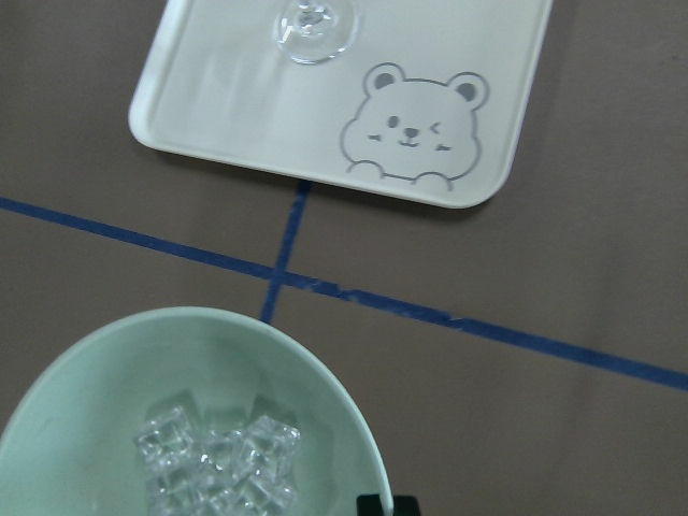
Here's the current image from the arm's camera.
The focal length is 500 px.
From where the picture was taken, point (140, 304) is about 40 cm away.
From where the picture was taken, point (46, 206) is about 44 cm away.
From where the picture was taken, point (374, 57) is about 38 cm away.
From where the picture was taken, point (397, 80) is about 38 cm away.
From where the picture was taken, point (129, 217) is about 41 cm away.
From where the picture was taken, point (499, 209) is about 34 cm away.
